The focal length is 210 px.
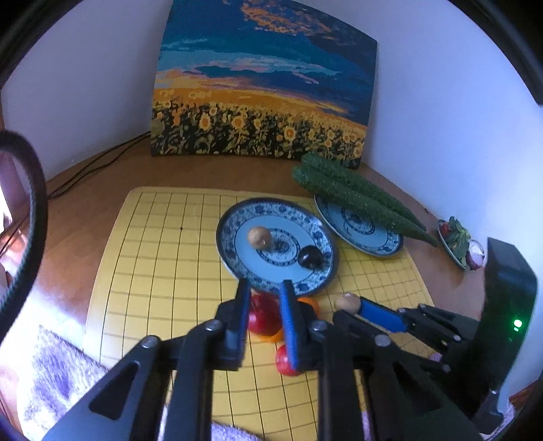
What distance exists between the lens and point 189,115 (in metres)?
0.320

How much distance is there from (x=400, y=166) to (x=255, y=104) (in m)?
0.433

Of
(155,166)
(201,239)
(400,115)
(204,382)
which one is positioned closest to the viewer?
(204,382)

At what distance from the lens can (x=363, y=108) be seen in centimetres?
40.6

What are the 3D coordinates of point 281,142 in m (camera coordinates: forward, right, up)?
(0.402, 0.041, 0.184)

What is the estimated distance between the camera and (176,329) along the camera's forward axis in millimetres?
161

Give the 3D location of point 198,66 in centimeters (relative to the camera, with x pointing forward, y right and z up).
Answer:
(27.5, -11.6, 29.7)

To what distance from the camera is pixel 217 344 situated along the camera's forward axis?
71 mm

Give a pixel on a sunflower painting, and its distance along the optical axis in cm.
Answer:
[265, 85], 32.9 cm

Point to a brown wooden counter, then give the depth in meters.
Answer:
[190,170], 0.330 meters

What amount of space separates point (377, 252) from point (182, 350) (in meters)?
0.288

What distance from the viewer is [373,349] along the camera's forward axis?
61 mm

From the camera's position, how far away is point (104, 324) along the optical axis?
0.140 metres

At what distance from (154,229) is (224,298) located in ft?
0.393

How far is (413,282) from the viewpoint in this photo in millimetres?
263

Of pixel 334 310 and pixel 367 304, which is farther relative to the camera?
pixel 334 310

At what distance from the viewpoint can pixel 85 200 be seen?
0.232 meters

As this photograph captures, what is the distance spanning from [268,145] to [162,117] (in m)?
0.218

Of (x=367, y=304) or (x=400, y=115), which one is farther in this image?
(x=400, y=115)
